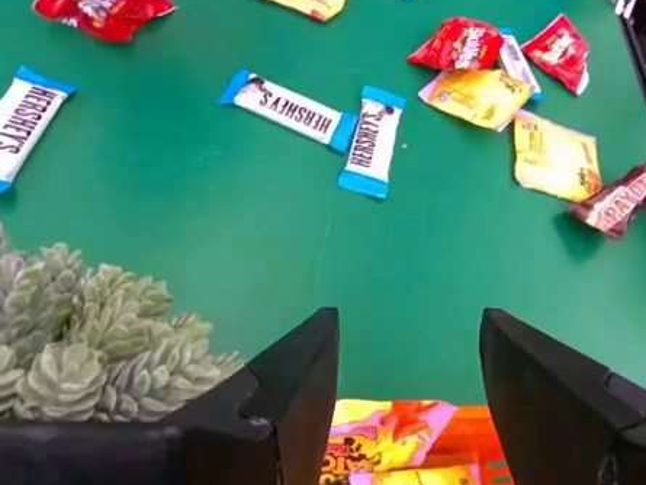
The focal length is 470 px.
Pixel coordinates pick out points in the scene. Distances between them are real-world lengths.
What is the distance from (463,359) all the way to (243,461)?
249 millimetres

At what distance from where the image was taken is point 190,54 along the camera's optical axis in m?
0.348

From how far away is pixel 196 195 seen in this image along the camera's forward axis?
29.3 centimetres

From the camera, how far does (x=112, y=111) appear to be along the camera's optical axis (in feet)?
1.021

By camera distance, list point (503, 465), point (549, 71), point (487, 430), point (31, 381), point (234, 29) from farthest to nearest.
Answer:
point (549, 71)
point (234, 29)
point (503, 465)
point (487, 430)
point (31, 381)

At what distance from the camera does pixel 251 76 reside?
1.132 feet

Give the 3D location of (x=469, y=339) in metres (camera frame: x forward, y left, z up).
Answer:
(0.282, -0.090, -0.059)

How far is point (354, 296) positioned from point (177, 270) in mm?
102

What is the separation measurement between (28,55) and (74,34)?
35 millimetres

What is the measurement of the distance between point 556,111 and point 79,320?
1.343 ft

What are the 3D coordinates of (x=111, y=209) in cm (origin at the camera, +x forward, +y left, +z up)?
(27.8, 12.2, 1.9)

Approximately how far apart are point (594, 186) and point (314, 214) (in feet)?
0.758

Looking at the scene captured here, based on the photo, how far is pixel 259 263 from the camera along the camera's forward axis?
28.0cm

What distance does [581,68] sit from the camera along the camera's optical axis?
1.429 ft

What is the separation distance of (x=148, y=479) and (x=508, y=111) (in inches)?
15.22

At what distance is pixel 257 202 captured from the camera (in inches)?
11.79

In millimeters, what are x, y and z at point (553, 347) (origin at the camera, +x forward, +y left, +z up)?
(77, -39, -18)

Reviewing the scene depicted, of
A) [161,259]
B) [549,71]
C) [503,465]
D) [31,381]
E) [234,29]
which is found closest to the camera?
[31,381]

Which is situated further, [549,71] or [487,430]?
[549,71]

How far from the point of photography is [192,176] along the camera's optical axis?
29.9 centimetres

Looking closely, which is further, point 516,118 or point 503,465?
point 516,118

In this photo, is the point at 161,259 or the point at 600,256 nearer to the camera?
the point at 161,259

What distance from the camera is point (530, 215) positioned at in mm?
340
